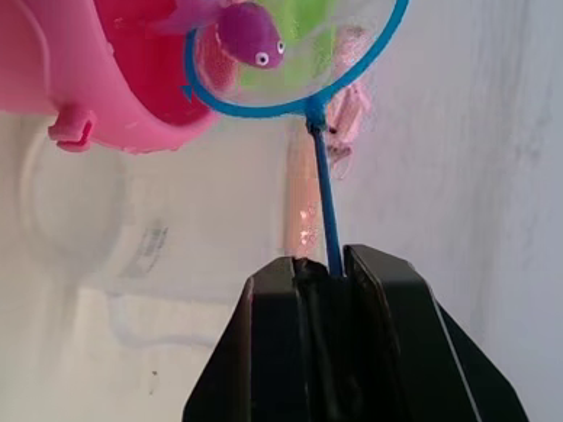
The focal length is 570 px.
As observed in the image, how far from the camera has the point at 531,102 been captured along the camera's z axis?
701 millimetres

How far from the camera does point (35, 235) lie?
236 mm

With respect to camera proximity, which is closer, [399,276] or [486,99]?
[399,276]

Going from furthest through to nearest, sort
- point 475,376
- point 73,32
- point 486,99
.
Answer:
1. point 486,99
2. point 73,32
3. point 475,376

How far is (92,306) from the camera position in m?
0.276

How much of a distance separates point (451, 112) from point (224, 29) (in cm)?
58.8

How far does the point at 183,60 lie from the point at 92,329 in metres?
0.149

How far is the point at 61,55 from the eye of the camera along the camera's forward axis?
126 mm

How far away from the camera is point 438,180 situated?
2.408 feet

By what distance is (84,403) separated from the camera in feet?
0.908

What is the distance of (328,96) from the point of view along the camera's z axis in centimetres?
17.0

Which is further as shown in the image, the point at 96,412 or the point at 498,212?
the point at 498,212

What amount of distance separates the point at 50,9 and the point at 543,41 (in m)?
0.692

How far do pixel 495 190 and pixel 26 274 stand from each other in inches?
24.63

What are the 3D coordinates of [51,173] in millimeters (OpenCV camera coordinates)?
(-97, -16, 241)

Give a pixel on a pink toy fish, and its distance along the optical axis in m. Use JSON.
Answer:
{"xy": [245, 31], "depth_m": 0.181}

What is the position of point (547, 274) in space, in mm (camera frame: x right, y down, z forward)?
(345, 83, 731)

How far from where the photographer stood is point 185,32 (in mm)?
190
